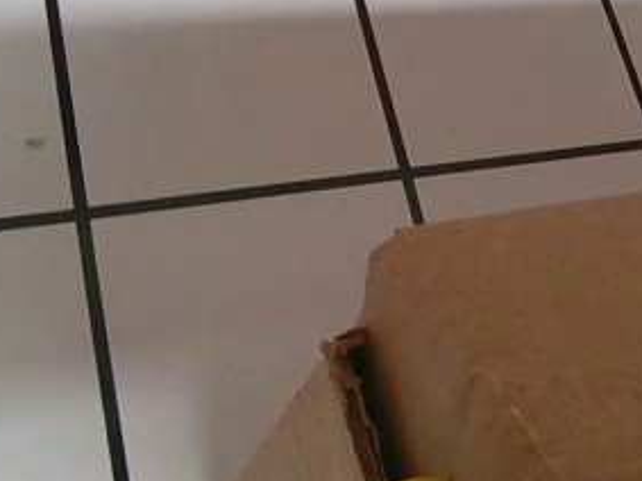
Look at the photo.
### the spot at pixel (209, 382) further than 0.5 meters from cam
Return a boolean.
False

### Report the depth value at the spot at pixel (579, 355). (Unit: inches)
3.4 inches

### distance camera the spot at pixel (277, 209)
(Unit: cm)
27.8 centimeters

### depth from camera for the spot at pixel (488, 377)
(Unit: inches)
3.3 inches

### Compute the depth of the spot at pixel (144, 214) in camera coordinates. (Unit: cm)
26.9 centimeters

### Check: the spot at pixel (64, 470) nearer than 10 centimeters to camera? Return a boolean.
False

